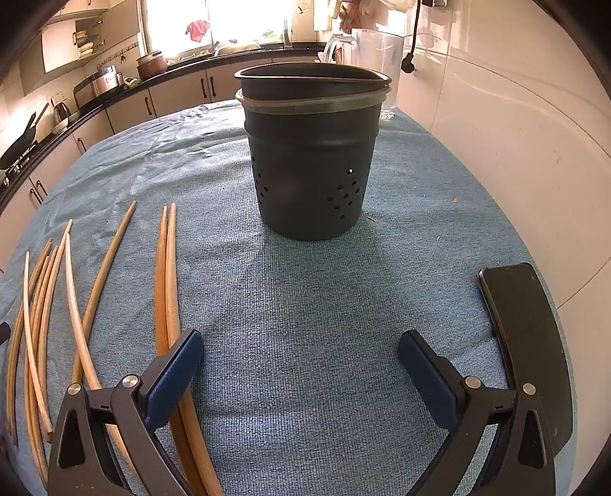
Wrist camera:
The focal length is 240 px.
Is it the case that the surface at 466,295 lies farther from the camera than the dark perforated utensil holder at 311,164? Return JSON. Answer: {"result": true}
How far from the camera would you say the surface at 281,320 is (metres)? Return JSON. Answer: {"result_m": 0.127}
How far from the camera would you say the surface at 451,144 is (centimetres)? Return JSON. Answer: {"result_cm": 36.2}
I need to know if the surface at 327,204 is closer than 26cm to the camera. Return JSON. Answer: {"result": true}
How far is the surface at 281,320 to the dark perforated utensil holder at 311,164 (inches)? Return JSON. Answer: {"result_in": 3.3}
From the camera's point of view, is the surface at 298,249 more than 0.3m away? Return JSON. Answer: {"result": false}
